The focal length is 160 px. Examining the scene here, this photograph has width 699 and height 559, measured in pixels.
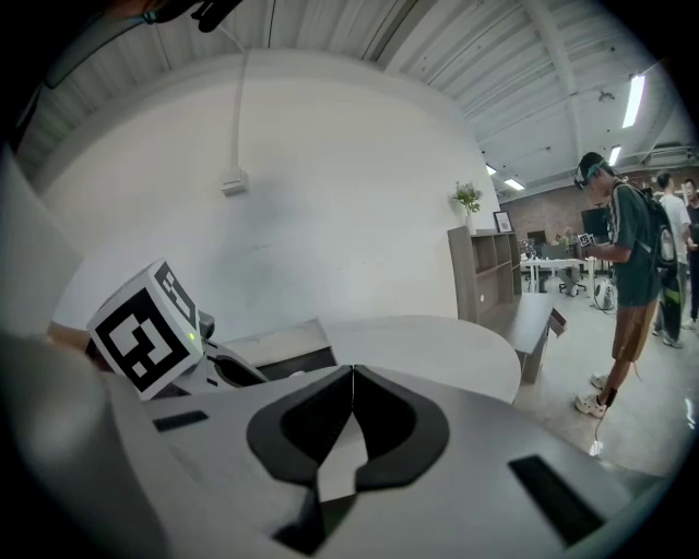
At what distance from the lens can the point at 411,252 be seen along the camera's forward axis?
769mm

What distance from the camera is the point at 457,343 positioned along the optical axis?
29.1 centimetres

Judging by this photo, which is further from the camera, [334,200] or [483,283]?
[483,283]

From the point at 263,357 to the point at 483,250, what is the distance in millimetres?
1317

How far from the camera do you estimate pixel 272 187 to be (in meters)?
0.54

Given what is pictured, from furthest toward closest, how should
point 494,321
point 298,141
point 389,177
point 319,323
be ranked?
point 494,321, point 389,177, point 298,141, point 319,323

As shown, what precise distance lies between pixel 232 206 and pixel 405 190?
0.78 meters

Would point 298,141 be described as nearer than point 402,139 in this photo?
Yes

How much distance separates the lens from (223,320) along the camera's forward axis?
48.5 centimetres

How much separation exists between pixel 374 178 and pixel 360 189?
0.10 meters

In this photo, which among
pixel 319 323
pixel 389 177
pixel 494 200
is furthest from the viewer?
pixel 494 200

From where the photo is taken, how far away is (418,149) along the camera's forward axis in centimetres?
80.9

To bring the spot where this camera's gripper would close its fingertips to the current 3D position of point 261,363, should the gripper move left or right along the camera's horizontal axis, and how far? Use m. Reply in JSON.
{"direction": "left", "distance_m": 0.128}

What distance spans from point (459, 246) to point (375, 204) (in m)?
0.54

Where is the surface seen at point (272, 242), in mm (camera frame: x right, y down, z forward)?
(-281, -136, 545)

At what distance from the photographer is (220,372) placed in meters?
0.12

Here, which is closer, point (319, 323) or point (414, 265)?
point (319, 323)

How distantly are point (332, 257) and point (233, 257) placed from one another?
361 millimetres

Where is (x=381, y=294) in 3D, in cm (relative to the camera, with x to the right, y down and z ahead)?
(13.1, 5.7, 70.9)

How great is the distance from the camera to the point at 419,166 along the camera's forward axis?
2.637ft

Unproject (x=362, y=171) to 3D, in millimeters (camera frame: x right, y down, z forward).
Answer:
(47, -497, 669)

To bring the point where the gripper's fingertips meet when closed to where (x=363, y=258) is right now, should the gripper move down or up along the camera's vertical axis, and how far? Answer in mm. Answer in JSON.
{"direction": "up", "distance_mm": 148}

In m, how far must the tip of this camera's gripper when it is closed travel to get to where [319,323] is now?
0.23

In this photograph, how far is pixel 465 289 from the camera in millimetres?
847

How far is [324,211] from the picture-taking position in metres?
0.61

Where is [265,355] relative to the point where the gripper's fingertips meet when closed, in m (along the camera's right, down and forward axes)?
(-0.131, 0.067, 0.129)

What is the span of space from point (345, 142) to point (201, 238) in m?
0.73
